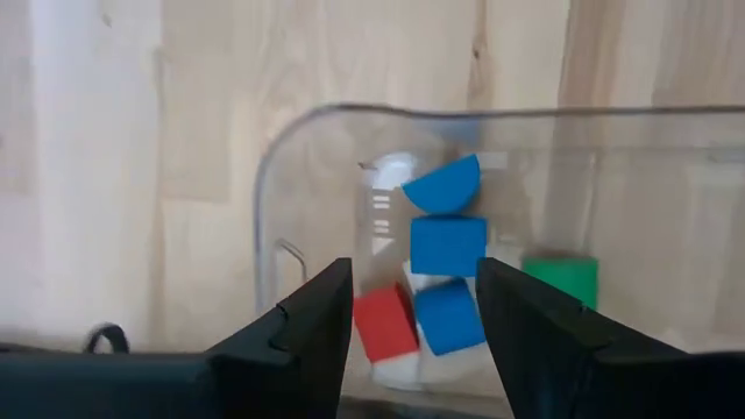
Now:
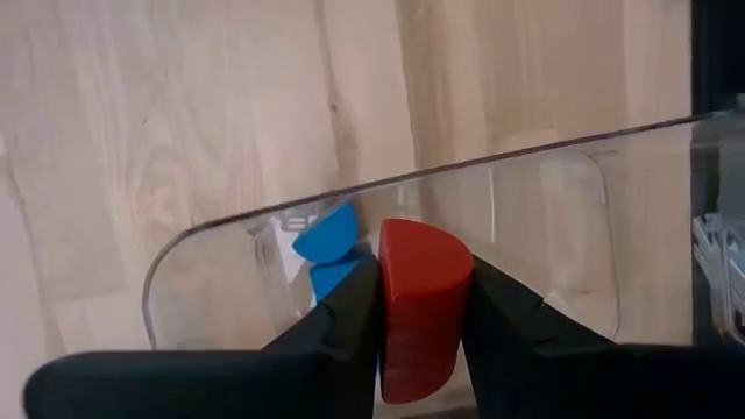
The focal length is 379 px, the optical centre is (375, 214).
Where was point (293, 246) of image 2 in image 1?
[403, 187]
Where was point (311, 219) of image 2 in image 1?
[425, 166]
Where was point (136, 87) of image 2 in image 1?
[284, 0]
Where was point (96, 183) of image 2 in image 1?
[226, 88]
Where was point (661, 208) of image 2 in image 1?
out of view
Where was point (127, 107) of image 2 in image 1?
[271, 18]
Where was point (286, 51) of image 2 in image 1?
out of view
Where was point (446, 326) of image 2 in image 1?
on the gripper
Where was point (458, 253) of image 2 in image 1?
on the gripper
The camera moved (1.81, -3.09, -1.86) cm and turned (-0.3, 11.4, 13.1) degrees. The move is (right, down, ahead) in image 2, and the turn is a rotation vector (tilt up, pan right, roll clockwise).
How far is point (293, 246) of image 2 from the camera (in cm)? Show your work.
Same point in image 1: (403, 187)
Lens distortion: small
Corrected for the turn = (403, 187) rotated by (0.3, -11.4, -13.1) degrees = (321, 188)
Parallax in y = 188 - 246 = -58 px
Pixels from centre = 188 - 214 = -26 px
Depth = (focal length * move down - pixels from centre * move ahead) / parallax = (379 * (-3.09) - (-26) * (-1.86)) / (-58) = (-1171.11 - 48.36) / (-58) = -1219.47 / (-58) = 21.0 cm
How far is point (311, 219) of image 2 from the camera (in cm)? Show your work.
Same point in image 1: (425, 166)
Lens distortion: small
Corrected for the turn = (425, 166) rotated by (0.3, -11.4, -13.1) degrees = (338, 163)
Parallax in y = 163 - 219 = -56 px
Pixels from centre = 163 - 214 = -51 px
Depth = (focal length * move down - pixels from centre * move ahead) / parallax = (379 * (-3.09) - (-51) * (-1.86)) / (-56) = (-1171.11 - 94.86) / (-56) = -1265.97 / (-56) = 22.6 cm
